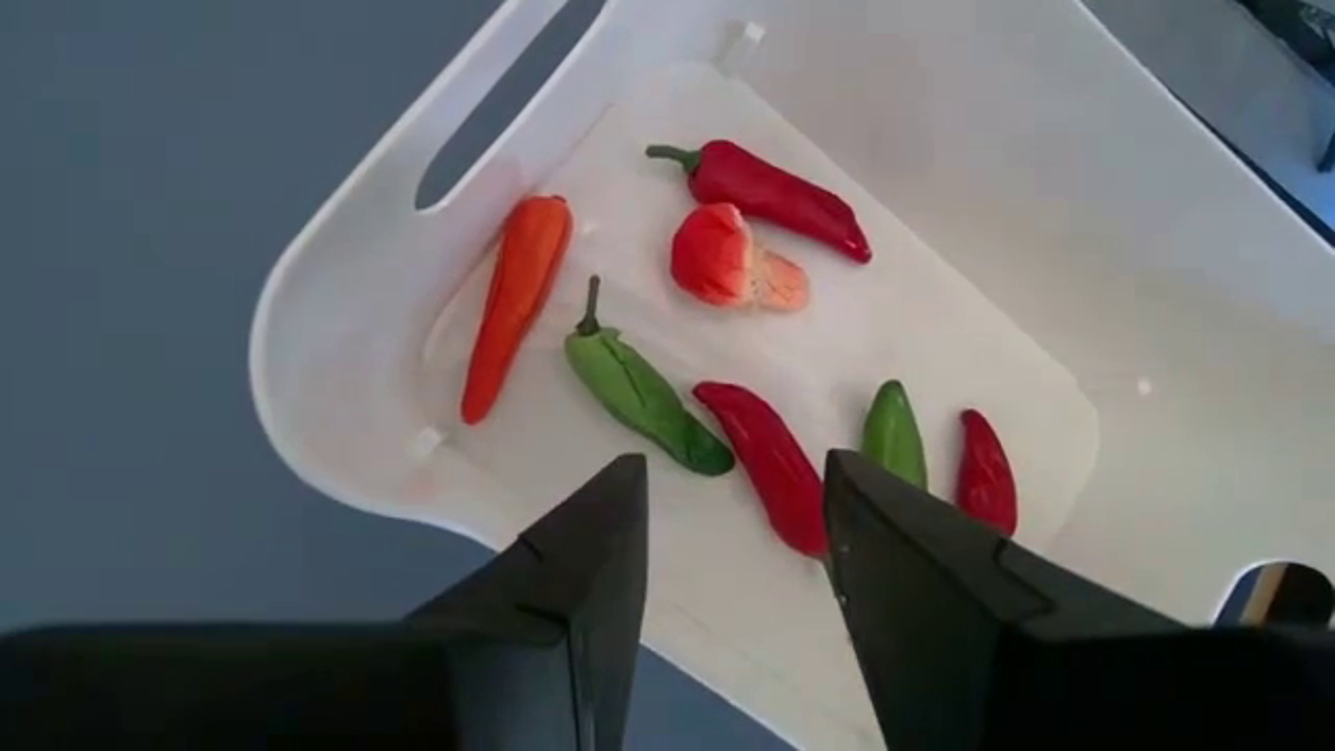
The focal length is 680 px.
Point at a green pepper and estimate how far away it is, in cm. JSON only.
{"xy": [641, 397], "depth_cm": 17.3}
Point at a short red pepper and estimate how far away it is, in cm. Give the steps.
Position in the image: (983, 470)
Opposite edges: (958, 472), (1010, 472)
Size in the image = 1010 - 958 = 52 px
True size ≈ 1.4 cm
Depth = focal length * true size / size in the image = 680 * 1.4 / 52 = 18.3 cm
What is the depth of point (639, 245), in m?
0.181
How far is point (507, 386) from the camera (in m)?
0.172
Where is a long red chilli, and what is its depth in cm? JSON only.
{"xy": [762, 192], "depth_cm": 18.2}
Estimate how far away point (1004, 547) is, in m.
0.071
